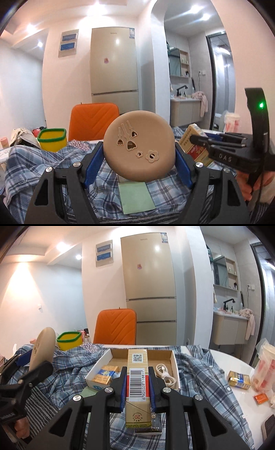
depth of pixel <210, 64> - 149.3cm
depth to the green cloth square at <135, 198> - 18.3cm
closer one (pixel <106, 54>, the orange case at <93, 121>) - the orange case at <93, 121>
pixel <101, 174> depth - 27.1cm
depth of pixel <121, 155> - 9.8cm
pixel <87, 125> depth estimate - 58.6cm
